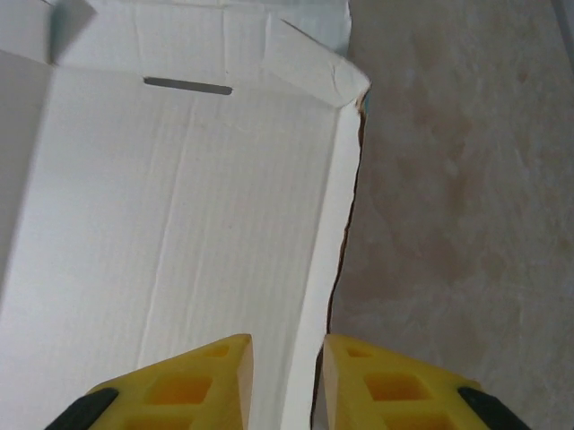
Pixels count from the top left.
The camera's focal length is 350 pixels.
Can you measure the spot at pixel <169, 255> to the spot at pixel <37, 173>? In millimetres, please. Roughly 70 mm
Can you measure the spot at pixel <384, 354> to the spot at pixel <38, 184>? In millimetres, please. Roughly 160 mm
Can you measure the spot at pixel <442, 259> to the spot at pixel <140, 357>? In millimetres, please. Roughly 227 mm
What is the depth value of the spot at pixel <140, 357>? In millimetres, please. Roughly 179 mm
Let me know the depth of the spot at pixel <169, 255>. In millimetres, please. Roughly 186 mm
